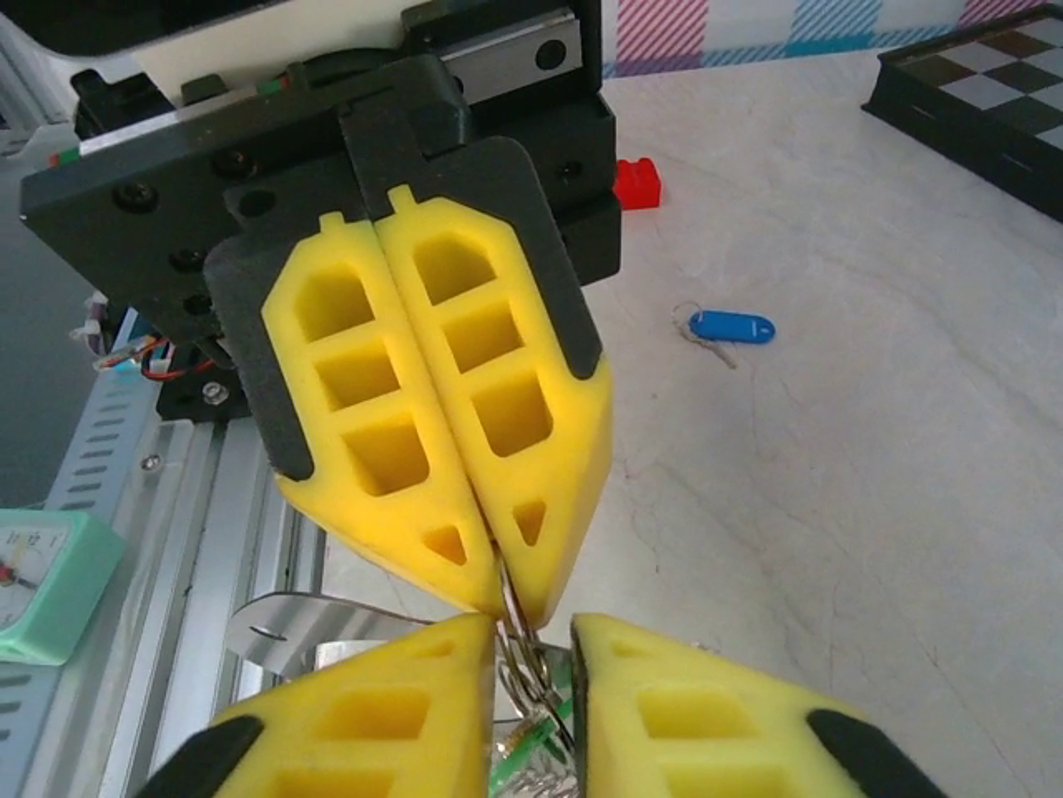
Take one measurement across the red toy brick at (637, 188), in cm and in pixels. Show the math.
Actual span ~ 3.3 cm
Edges: (635, 162), (639, 208)
Span in the image = sqrt((639 - 635)**2 + (208 - 162)**2) = 46 px
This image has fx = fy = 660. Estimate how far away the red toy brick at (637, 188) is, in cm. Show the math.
Distance = focal length * actual span / span in the image = 660 * 3.3 / 46 = 47.3 cm
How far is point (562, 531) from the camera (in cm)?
9.2
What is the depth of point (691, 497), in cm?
31.6
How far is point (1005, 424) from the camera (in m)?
0.330
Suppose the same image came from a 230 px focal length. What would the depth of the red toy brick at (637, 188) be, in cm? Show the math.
Distance = focal length * actual span / span in the image = 230 * 3.3 / 46 = 16.5 cm
